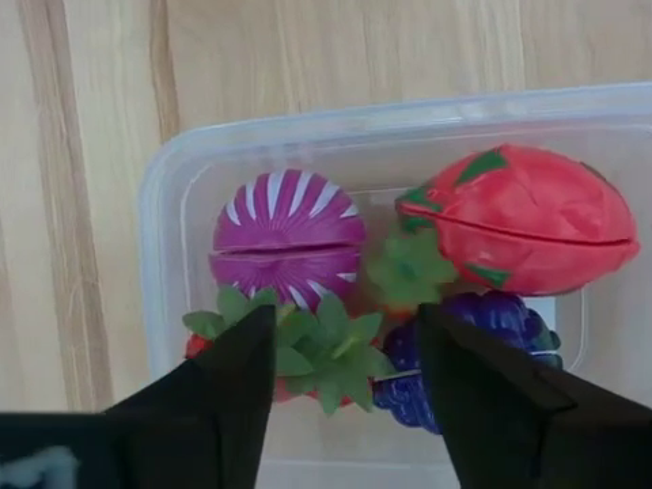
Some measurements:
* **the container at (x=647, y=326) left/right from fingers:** Right 12 centimeters.
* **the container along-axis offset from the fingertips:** 5 centimeters.
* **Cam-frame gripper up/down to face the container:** Down.
